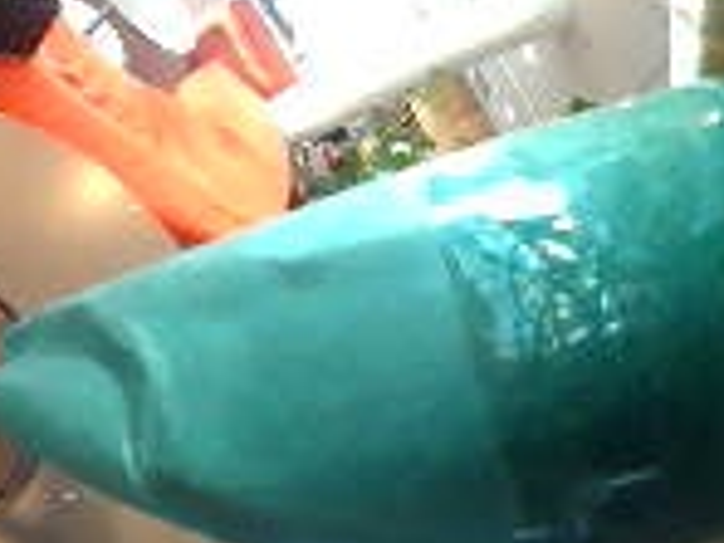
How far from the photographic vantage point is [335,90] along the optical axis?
2.983m

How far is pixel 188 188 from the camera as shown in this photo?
0.957 m

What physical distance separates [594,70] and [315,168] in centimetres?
312.8

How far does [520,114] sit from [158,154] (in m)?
5.074

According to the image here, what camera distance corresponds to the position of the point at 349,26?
4.490 metres

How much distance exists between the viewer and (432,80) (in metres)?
3.107

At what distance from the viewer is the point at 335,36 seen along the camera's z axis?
456.7 cm

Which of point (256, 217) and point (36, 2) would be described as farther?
point (256, 217)

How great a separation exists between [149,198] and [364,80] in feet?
8.829

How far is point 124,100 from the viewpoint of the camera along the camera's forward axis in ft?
3.685

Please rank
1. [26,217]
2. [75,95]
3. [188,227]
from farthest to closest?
[188,227] > [75,95] > [26,217]

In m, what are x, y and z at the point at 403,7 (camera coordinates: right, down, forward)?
(0.693, -3.509, 4.293)

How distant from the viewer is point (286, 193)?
243.8 cm

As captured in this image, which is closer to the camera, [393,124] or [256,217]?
[256,217]

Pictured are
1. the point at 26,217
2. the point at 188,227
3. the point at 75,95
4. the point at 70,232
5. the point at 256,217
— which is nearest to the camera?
the point at 26,217

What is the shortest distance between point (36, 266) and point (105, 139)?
49.5cm

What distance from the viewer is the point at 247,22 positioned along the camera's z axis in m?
2.865

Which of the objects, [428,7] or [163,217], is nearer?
[163,217]

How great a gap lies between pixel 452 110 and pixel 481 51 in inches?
100.26

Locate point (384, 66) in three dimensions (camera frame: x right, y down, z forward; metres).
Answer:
(0.243, -1.762, 2.934)

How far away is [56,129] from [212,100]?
153.5cm

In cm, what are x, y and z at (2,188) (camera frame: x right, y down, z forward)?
(-45.6, -11.2, 32.2)

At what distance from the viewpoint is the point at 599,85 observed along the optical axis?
112.89 inches
